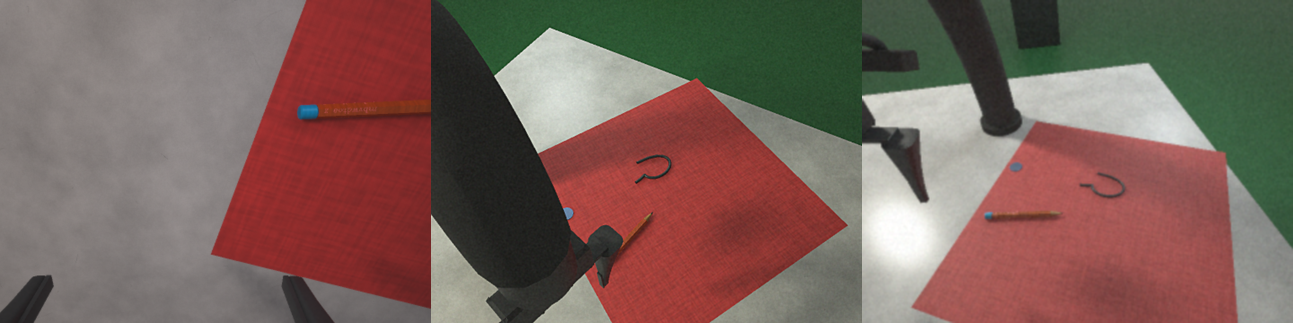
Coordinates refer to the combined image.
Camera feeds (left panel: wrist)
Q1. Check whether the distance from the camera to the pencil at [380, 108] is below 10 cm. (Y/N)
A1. N

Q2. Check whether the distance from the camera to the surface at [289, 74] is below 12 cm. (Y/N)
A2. N

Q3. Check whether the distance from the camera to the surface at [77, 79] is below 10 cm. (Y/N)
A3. N

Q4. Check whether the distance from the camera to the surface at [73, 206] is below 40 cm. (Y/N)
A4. Y

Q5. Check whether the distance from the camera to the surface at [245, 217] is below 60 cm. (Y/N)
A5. Y

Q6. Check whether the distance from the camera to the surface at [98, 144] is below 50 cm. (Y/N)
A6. Y

